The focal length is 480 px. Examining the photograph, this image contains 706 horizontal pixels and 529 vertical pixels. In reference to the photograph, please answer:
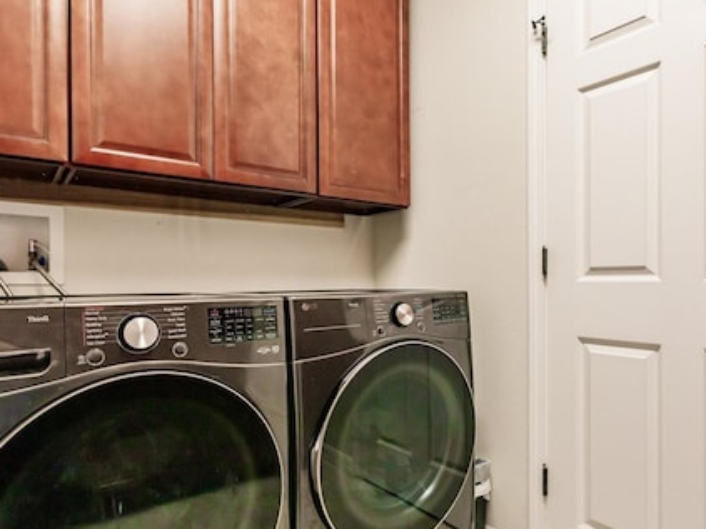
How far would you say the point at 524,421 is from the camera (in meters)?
1.59

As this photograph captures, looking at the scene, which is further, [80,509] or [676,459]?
[676,459]

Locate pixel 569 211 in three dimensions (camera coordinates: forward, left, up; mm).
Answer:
(1481, -684, 166)

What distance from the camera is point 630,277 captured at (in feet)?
4.39

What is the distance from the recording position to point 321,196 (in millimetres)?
1727

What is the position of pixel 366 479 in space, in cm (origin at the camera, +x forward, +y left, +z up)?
(129, -4, -59)

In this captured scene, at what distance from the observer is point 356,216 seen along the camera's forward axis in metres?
2.22

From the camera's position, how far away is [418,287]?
2010 mm

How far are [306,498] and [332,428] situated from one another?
18 cm

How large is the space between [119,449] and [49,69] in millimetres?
940

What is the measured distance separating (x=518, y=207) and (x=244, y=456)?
116 cm

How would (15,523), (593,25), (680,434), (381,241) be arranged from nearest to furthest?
1. (15,523)
2. (680,434)
3. (593,25)
4. (381,241)

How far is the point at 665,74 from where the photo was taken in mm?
1278

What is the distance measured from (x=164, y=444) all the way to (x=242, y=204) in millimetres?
1071

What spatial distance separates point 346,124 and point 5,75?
3.14 feet

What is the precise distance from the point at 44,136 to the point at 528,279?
144cm

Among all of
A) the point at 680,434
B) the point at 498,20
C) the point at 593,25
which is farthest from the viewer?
the point at 498,20

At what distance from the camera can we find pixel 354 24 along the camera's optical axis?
1.79 m

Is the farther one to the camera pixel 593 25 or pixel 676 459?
pixel 593 25

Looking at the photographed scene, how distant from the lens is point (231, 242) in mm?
1904

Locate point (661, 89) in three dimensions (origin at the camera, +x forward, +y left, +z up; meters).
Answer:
(1.29, -0.85, 0.48)

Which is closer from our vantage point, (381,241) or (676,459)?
(676,459)

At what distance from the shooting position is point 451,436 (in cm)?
148
